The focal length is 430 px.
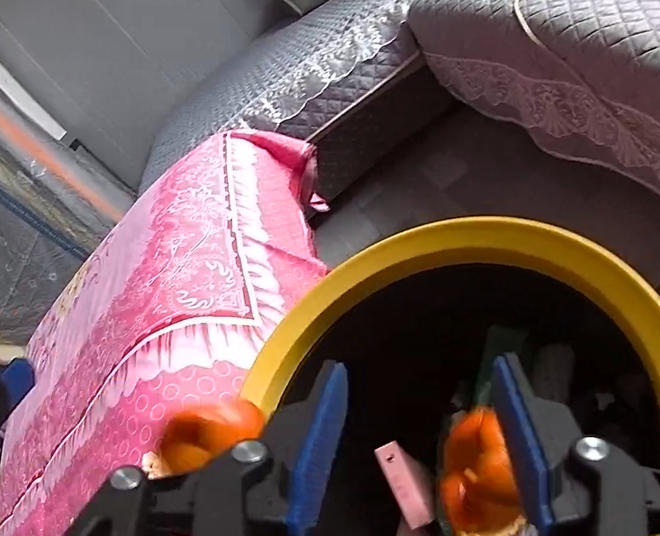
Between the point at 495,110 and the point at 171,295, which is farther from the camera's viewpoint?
the point at 495,110

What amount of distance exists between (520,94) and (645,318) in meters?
0.66

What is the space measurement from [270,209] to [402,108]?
0.70 m

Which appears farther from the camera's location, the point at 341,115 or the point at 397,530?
the point at 341,115

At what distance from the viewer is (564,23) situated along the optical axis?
473mm

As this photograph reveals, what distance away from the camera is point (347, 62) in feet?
3.24

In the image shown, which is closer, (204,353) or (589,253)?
(589,253)

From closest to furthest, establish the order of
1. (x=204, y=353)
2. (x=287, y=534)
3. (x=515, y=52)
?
(x=287, y=534), (x=204, y=353), (x=515, y=52)

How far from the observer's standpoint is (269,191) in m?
0.61

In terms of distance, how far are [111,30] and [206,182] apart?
5.301 feet

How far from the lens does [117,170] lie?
1.91m

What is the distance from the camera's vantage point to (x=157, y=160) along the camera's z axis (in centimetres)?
134.3

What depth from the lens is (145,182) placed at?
4.177 feet

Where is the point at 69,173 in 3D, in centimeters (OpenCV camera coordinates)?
(-105.0, -35.8, 142.2)

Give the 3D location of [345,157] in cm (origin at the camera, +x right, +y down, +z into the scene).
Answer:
(3.9, -31.1, 117.0)

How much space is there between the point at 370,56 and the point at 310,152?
0.45 meters

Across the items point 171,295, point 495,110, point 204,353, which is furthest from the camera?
point 495,110

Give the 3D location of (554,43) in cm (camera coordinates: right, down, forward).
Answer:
(31.3, -33.5, 49.6)

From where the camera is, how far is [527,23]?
21.16 inches

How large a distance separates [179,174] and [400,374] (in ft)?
1.47

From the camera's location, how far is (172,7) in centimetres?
156.8

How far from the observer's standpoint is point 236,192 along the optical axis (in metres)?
0.55

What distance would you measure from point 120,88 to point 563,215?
1900 mm
